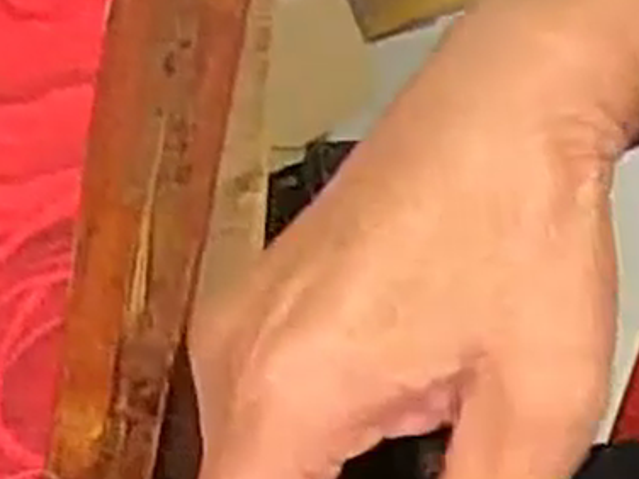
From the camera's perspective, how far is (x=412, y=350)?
0.805ft

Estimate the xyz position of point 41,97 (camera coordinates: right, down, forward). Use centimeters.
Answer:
(-9.8, -5.0, 45.6)

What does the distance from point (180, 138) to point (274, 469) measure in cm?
21.8

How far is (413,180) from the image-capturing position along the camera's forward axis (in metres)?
0.26

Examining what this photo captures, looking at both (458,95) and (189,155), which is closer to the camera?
(458,95)

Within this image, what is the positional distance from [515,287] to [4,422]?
0.18 meters

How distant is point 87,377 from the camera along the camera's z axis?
14.83 inches

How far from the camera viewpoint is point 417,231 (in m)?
0.25

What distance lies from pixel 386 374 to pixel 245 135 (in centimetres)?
23.9

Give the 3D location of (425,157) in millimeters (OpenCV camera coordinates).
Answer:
(21, -16, 257)

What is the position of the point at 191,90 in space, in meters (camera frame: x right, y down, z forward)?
(-0.046, -0.053, 0.467)

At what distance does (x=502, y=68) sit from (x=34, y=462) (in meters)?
0.18

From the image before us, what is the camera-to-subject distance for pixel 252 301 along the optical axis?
0.26 m

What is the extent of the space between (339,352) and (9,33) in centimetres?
28.4

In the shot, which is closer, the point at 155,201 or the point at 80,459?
the point at 80,459

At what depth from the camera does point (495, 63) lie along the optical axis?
0.26 meters

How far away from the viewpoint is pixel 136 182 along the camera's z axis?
43.5 centimetres

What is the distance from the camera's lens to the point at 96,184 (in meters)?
0.43

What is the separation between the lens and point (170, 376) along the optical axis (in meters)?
0.38

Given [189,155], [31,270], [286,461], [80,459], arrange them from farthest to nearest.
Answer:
[189,155], [31,270], [80,459], [286,461]

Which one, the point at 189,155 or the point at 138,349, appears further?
the point at 189,155

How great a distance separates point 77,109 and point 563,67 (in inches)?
9.12

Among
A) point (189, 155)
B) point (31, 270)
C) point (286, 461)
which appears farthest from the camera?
point (189, 155)
